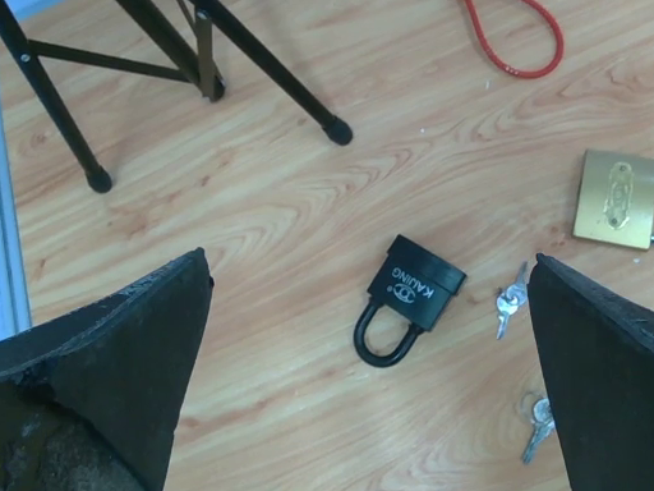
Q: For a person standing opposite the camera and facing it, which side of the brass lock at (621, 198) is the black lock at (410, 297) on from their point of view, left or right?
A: right
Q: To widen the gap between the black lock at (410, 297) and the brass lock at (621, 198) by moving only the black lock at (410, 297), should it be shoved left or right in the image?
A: left
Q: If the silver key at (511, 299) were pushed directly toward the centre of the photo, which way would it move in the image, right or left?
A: left
